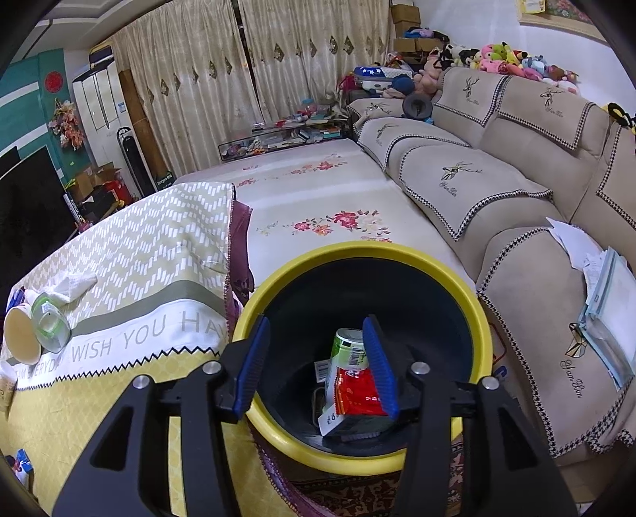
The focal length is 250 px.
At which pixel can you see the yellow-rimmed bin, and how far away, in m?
[358, 254], 0.273 m

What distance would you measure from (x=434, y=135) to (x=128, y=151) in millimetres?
2498

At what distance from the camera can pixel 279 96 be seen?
2.183 m

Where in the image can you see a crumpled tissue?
(73,284)

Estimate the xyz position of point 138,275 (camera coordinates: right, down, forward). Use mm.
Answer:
(-196, 15, 219)

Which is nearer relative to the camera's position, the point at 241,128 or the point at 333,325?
the point at 333,325

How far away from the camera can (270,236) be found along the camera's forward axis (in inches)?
44.58

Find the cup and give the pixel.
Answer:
(19,333)

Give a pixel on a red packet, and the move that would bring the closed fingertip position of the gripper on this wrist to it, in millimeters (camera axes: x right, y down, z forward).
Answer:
(358, 394), offset (51, 124, 132)

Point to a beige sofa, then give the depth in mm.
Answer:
[496, 178], 709 mm

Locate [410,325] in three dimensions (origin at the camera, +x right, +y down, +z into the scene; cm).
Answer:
(12.4, 8.3, 29.3)

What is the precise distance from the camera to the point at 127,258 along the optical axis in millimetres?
244

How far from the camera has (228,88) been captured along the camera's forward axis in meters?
1.992

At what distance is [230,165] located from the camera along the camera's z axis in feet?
6.764

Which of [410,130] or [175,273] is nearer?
[175,273]

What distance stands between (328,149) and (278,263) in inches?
53.68

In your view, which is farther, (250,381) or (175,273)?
(175,273)

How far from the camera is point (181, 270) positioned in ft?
0.681

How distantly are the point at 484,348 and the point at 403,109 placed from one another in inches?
76.25

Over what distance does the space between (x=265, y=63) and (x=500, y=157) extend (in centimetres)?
230.9

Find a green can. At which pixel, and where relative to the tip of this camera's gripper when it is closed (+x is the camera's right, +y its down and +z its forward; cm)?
(348, 350), offset (4.0, 7.3, 15.8)

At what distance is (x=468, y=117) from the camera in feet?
3.728

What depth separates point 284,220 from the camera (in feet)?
3.973
